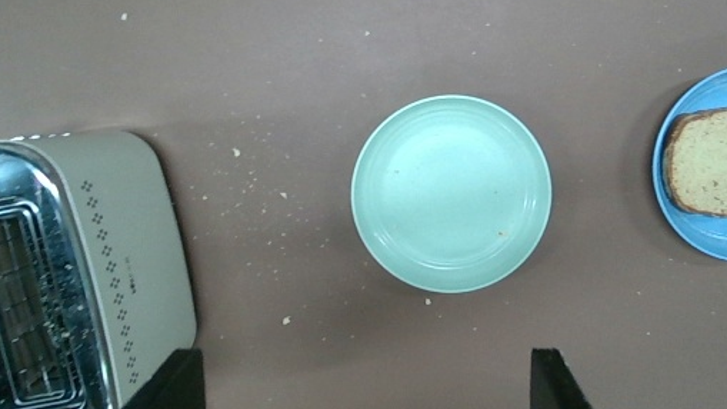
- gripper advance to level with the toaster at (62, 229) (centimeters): 23.2
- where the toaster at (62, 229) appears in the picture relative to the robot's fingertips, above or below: above
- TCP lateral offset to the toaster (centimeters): left: 23.8
